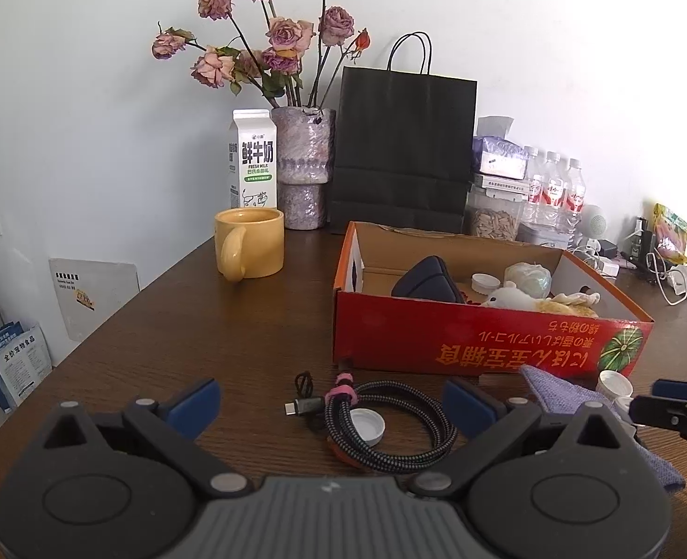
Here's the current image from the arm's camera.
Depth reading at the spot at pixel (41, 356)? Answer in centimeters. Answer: 101.5 centimetres
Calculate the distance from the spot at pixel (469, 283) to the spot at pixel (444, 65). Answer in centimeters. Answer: 49.2 centimetres
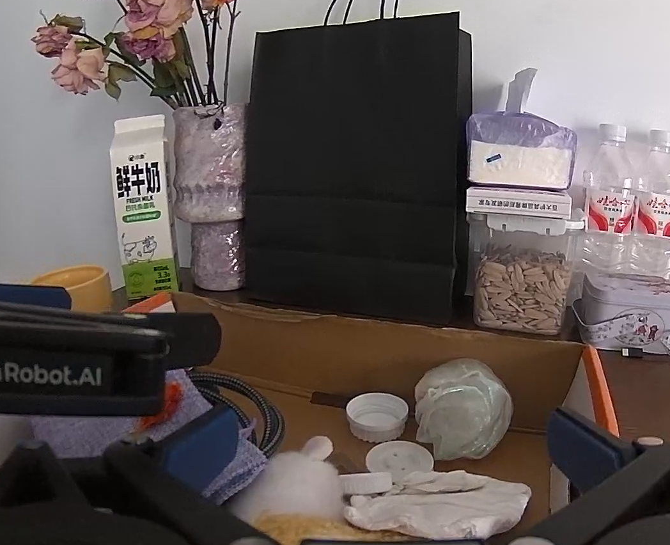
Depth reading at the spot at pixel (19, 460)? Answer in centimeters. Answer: 7.1 centimetres
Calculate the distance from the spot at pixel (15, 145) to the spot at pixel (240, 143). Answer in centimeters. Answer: 77.9 centimetres
